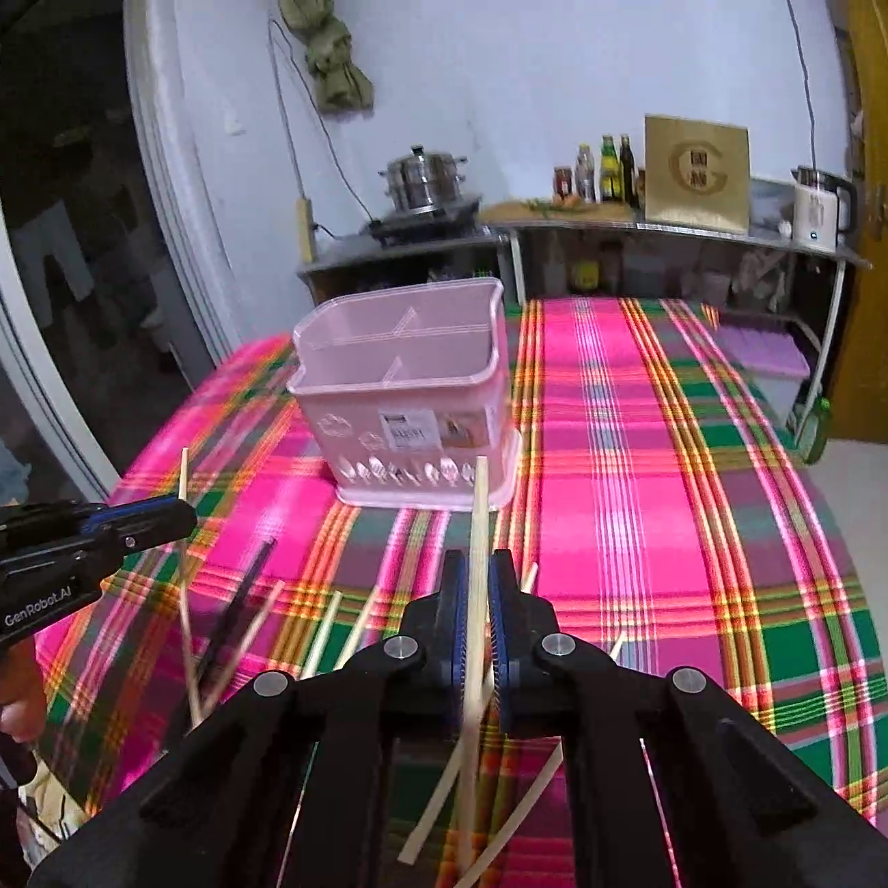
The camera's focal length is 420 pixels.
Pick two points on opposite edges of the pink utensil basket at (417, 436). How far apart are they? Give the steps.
Real span: about 17.1 cm
Edge pixels: (389, 290), (415, 507)
Span in the image = sqrt((415 - 389)^2 + (507 - 290)^2) = 219 px
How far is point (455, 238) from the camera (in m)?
1.095
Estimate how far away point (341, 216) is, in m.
1.394
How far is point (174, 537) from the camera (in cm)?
15.9
